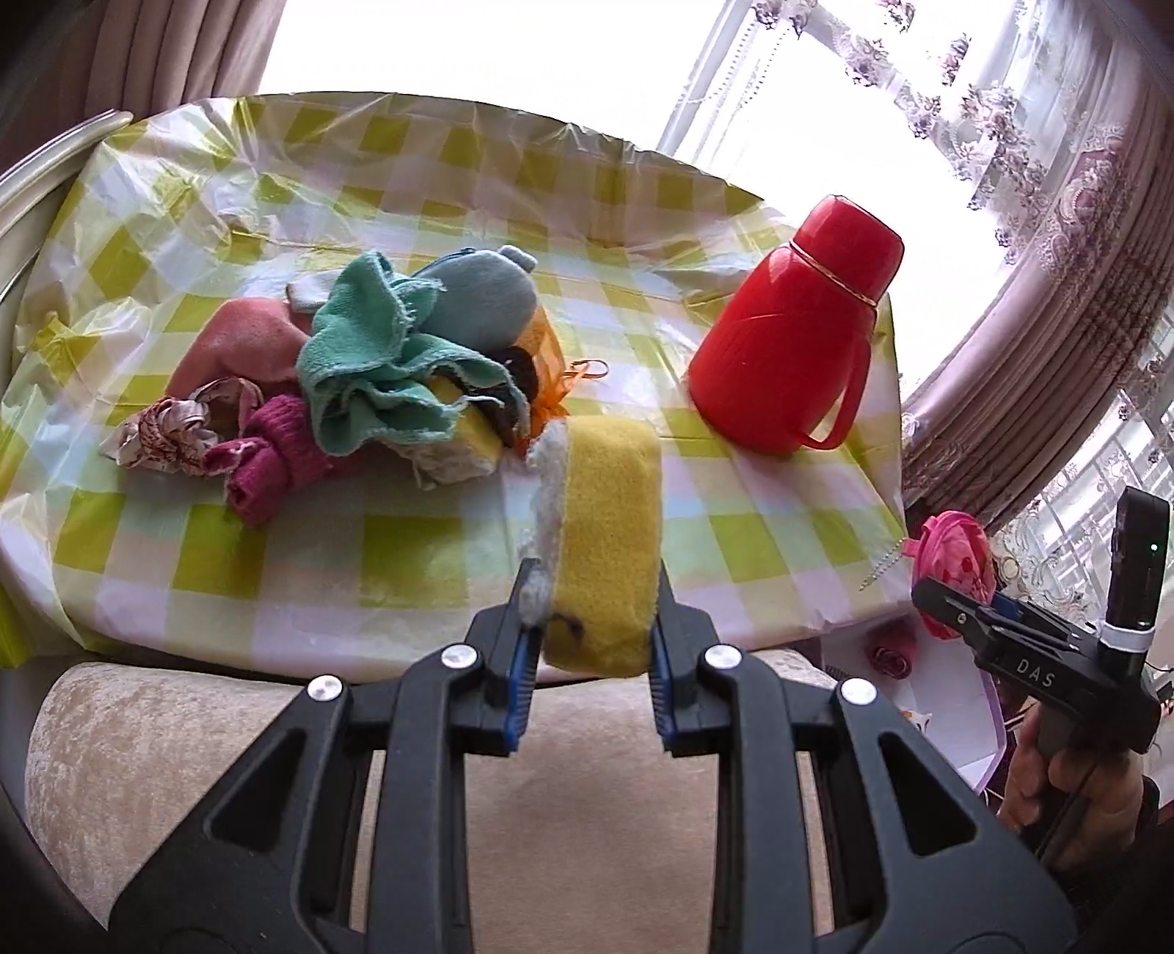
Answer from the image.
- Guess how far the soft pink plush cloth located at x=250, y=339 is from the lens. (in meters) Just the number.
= 0.197
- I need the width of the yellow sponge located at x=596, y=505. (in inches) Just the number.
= 1.0
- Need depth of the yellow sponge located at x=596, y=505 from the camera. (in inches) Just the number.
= 3.8
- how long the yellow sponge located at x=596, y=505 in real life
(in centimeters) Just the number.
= 5.7
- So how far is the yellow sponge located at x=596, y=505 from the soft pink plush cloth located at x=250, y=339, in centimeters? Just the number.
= 23.5
